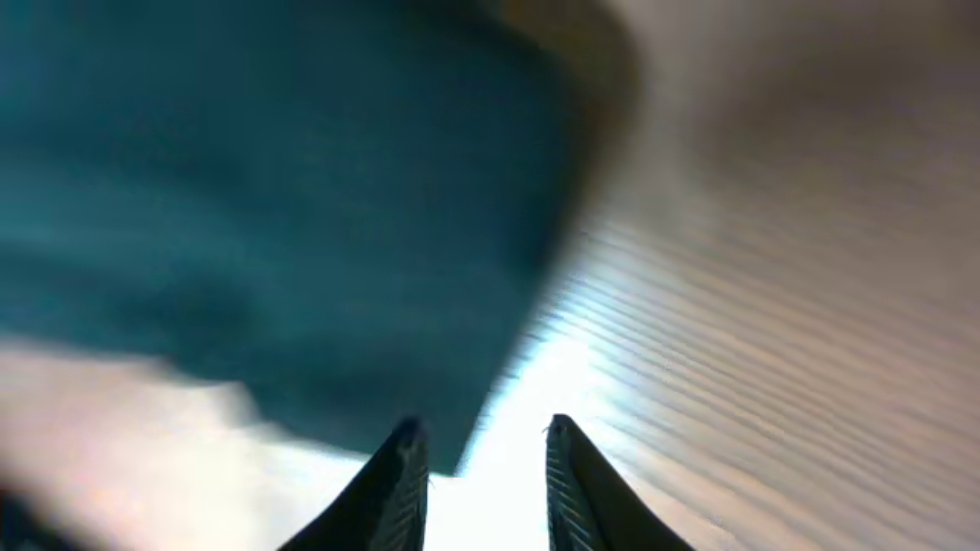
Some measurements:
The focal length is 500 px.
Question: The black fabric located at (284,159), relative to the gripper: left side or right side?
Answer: left

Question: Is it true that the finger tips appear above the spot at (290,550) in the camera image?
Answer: yes

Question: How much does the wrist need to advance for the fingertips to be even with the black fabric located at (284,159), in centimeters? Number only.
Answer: 11

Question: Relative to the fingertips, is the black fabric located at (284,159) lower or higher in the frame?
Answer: higher

